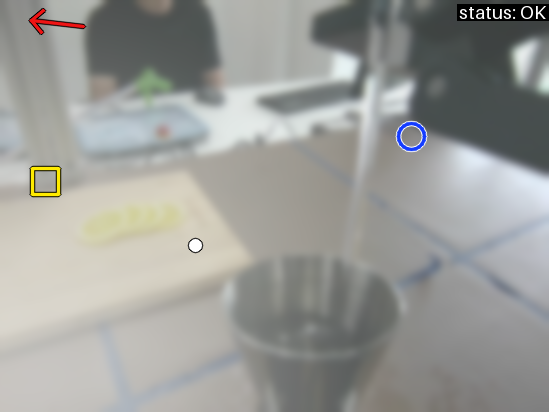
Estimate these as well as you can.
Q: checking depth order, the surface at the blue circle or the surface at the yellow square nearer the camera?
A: The surface at the yellow square.
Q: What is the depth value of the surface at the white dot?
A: 449 mm.
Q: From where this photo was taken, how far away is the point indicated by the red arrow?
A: 459 mm.
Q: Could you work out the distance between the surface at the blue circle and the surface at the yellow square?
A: 672 mm.
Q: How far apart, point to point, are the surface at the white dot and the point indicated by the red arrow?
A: 323 mm.
